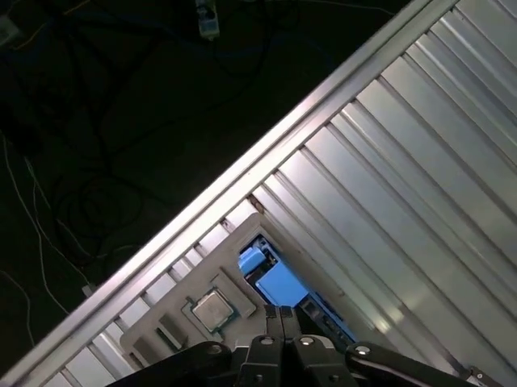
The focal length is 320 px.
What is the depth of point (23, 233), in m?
1.192
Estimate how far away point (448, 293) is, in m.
0.347
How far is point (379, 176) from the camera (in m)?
0.354
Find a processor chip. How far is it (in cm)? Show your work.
Position in the image: (212, 310)
Opposite edges: (202, 298), (223, 323)
Apparent size = sqrt((223 - 202)^2 + (323 - 298)^2) = 33 px
Real size: about 3.3 cm
Depth = focal length * real size / apparent size = 320 * 3.3 / 33 = 32.0 cm
